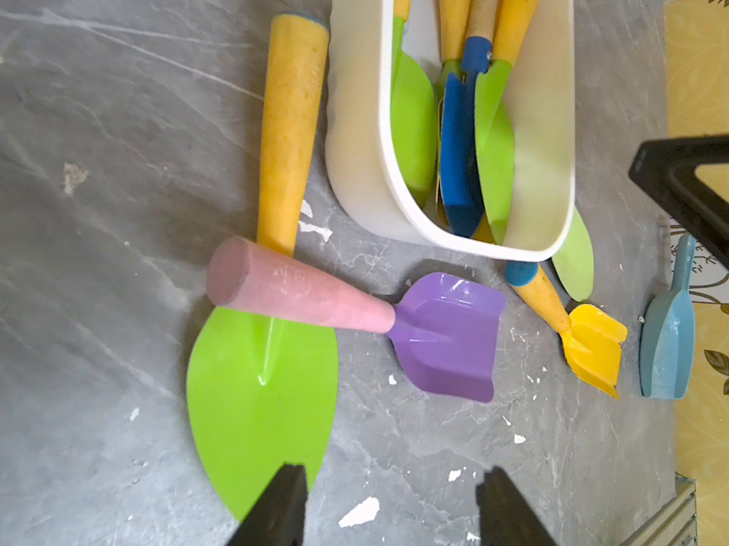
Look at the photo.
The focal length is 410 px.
[request] Are the gripper fingertips closer than 270 mm to the purple shovel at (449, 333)?
[reply] yes
